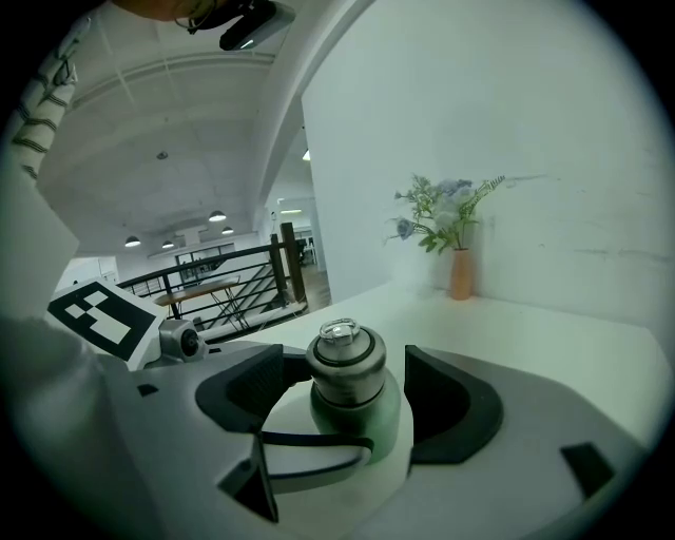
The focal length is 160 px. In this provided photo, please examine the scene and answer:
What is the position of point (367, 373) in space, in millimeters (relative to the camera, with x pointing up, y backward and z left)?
(-61, -81, -17)

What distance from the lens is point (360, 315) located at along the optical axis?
0.395 meters

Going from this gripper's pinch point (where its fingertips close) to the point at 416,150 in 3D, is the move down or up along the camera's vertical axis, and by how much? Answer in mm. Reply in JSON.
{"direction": "up", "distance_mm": 411}

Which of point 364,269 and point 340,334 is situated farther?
point 364,269

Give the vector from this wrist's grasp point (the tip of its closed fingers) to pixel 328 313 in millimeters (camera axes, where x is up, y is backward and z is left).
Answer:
(-73, -320, 19)

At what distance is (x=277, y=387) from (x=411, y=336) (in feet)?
0.920

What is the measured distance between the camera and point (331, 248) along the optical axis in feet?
3.289

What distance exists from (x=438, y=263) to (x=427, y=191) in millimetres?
220

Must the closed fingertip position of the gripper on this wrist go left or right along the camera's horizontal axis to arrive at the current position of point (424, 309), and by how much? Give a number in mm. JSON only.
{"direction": "right", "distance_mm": 220}

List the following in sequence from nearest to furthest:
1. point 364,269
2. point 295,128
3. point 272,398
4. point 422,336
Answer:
point 272,398
point 422,336
point 364,269
point 295,128

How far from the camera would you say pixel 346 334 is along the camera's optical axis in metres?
0.094

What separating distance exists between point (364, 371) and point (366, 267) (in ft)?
2.217

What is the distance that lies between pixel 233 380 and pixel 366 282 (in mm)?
745

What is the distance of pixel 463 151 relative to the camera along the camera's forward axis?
28.2 cm

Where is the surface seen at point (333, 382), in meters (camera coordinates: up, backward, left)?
(-0.067, -0.081, 0.003)

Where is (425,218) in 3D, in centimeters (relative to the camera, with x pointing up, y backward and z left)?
(12.2, -35.7, -21.7)

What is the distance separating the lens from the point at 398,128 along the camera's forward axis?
40.8 centimetres

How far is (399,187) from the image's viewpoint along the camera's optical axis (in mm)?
485

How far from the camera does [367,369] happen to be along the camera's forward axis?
81 millimetres

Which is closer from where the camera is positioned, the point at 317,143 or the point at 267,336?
the point at 267,336

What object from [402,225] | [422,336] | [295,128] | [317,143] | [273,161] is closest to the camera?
[422,336]

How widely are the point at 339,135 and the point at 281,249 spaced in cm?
193.8

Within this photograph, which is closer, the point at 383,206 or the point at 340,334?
the point at 340,334

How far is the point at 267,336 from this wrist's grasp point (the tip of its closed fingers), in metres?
0.315

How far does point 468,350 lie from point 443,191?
0.309m

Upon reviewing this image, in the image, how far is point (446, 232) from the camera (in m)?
0.299

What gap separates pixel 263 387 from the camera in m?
0.059
